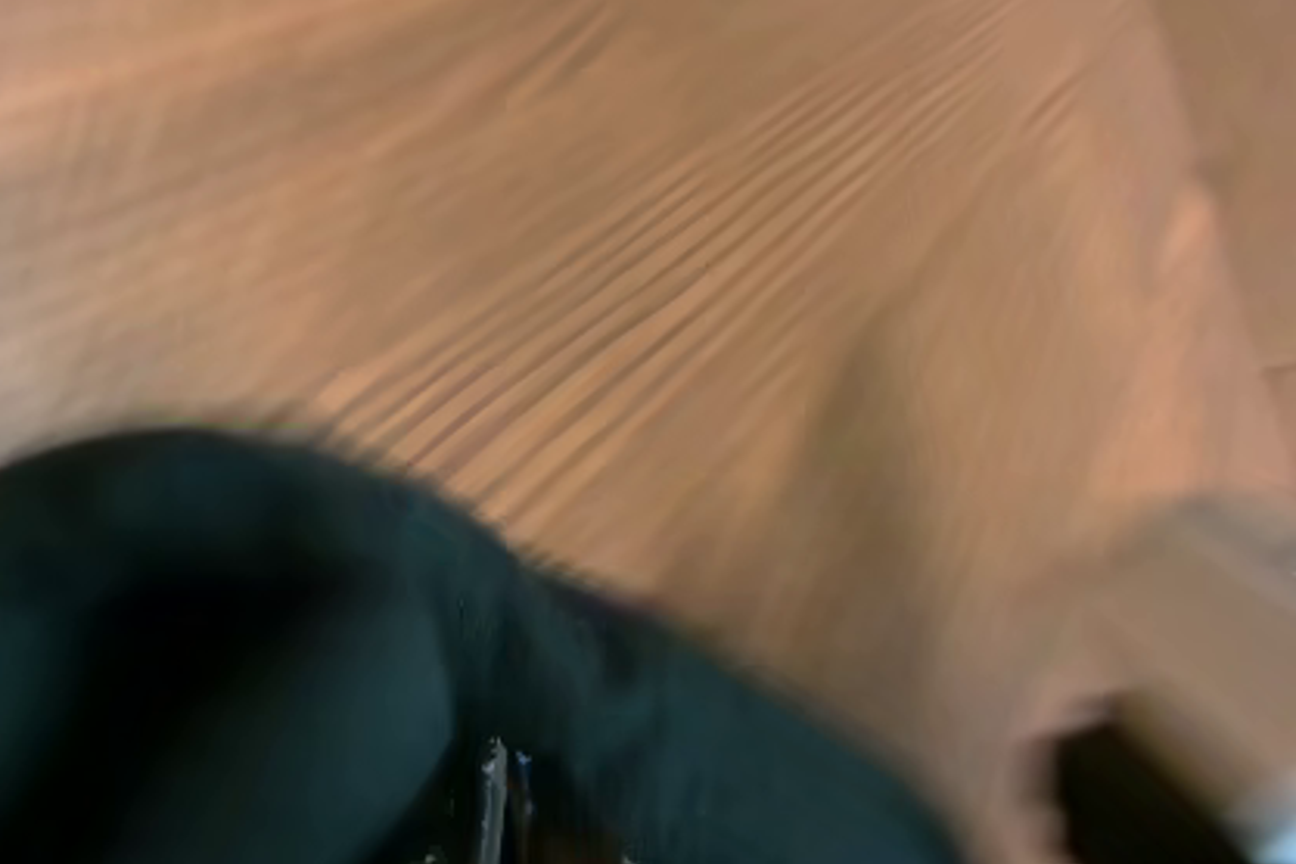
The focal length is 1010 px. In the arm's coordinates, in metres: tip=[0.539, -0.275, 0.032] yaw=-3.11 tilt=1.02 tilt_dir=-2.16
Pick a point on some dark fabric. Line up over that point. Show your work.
Dark fabric: at (110, 744)
Where the gripper would land: (298, 779)
Offset right in the image ≈ -0.024 m
Offset up in the image ≈ 0.004 m
Image right, in the arm's axes = (cos(yaw), sin(yaw)) = (cos(-3.11), sin(-3.11)) = (-1.000, -0.032)
Image up, in the arm's axes = (-sin(yaw), cos(yaw)) = (0.032, -1.000)
Move = offset right × image right + offset up × image up = -0.024 × (-1.000, -0.032) + 0.004 × (0.032, -1.000) = (0.024, -0.003) m
New position = tip + move = (0.539, -0.275) + (0.024, -0.003) = (0.563, -0.278) m
Length of the move = √(0.024² + (-0.003)²) = 0.024 m
Lined up to begin with (within 0.02 m)? 0.024 ≥ 0.02, so no
